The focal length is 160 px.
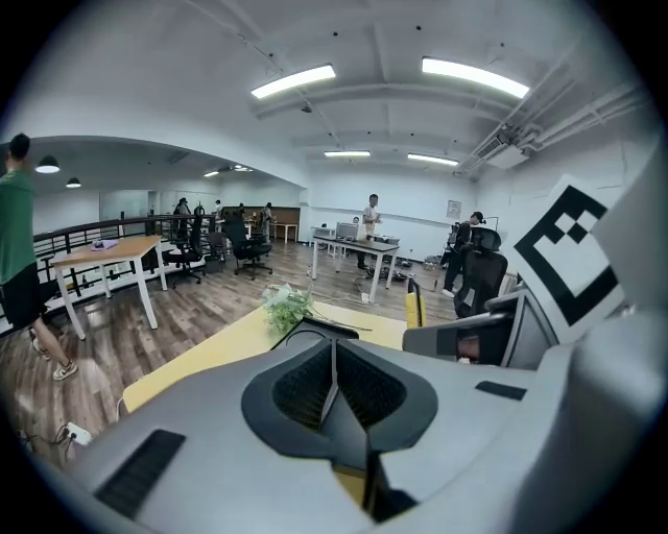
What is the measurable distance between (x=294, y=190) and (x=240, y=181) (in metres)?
2.639

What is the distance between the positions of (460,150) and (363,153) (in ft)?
8.003

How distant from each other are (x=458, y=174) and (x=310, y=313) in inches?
227.51

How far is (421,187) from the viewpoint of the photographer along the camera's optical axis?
4.251 m

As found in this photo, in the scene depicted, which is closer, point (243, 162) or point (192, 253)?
point (192, 253)

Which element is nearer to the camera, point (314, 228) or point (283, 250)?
point (283, 250)

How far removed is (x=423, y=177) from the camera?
4.148 m

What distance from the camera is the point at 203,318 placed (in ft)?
4.183

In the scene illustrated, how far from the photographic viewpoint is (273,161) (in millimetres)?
3591

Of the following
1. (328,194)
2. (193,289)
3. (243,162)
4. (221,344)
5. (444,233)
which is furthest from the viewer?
(328,194)

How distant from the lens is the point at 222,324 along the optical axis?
1.273 m

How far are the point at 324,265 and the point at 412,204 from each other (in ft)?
11.355

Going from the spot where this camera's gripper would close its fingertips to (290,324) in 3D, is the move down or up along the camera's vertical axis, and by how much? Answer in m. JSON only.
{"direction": "down", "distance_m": 0.102}

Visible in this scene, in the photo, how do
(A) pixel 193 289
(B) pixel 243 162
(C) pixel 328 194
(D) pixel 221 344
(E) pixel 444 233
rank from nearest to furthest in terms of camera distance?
(D) pixel 221 344, (A) pixel 193 289, (B) pixel 243 162, (E) pixel 444 233, (C) pixel 328 194

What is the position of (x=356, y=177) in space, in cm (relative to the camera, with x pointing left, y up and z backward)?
(-80.0, 291.5, -484.8)

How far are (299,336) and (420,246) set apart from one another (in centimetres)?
540.7

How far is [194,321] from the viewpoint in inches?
47.04

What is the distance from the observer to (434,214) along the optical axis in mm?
4327

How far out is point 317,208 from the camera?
5.553 metres

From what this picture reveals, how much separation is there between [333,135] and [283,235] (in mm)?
3996

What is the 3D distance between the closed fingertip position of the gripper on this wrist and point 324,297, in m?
2.000

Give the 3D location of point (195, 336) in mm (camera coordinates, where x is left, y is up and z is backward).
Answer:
(1177, -617, -1043)

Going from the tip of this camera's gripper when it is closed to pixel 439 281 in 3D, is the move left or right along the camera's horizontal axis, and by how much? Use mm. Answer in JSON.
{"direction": "right", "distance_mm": 2527}

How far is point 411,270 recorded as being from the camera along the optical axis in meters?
3.893

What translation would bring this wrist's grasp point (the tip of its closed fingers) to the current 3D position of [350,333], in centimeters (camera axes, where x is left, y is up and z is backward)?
(-2.9, -8.8, -20.0)

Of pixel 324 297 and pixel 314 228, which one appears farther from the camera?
pixel 314 228

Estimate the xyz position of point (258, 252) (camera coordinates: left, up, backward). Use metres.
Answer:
(1.214, 0.200, -2.451)
